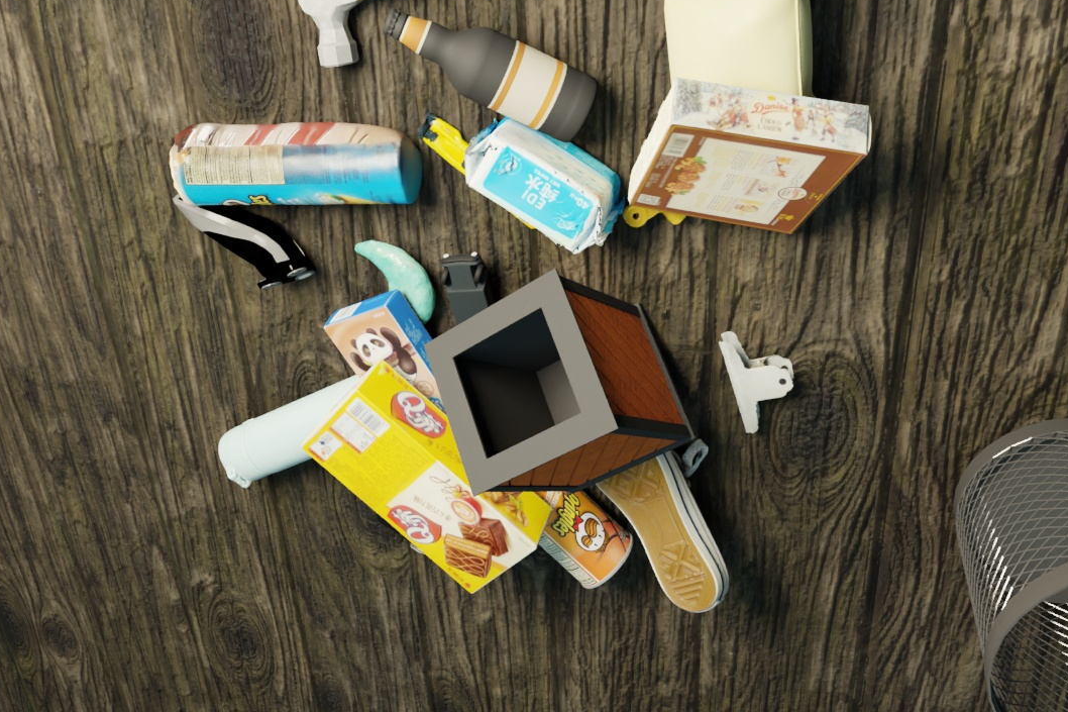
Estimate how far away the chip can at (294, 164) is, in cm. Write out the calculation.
Edges: (168, 164), (421, 164)
Real size parallel to the image plane ≈ 23.9 cm
Apparent size = 421 - 168 = 253 px
Focal length ≈ 930 px
Distance from the camera = focal length × real size / apparent size = 930 × 23.9 / 253 = 87.9 cm
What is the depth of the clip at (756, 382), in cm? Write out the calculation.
Edges: (724, 331), (756, 432)
Real size parallel to the image plane ≈ 10.0 cm
Apparent size = √((756 - 724)² + (432 - 331)²) = 106 px
Distance from the camera = focal length × real size / apparent size = 930 × 10.0 / 106 = 87.7 cm
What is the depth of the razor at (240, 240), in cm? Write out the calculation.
Edges: (177, 195), (275, 286)
Real size parallel to the image plane ≈ 13.5 cm
Apparent size = √((275 - 177)² + (286 - 195)²) = 134 px
Distance from the camera = focal length × real size / apparent size = 930 × 13.5 / 134 = 93.7 cm
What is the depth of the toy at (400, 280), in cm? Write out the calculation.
Edges: (358, 243), (433, 313)
Real size parallel to the image plane ≈ 10.3 cm
Apparent size = √((433 - 358)² + (313 - 243)²) = 103 px
Distance from the camera = focal length × real size / apparent size = 930 × 10.3 / 103 = 93.0 cm
